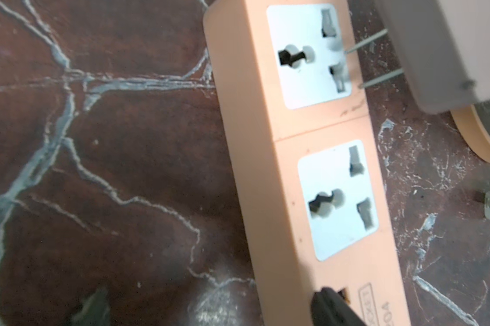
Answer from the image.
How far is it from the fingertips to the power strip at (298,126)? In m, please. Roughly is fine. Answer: 0.06 m
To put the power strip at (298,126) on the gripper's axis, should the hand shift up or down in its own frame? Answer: up
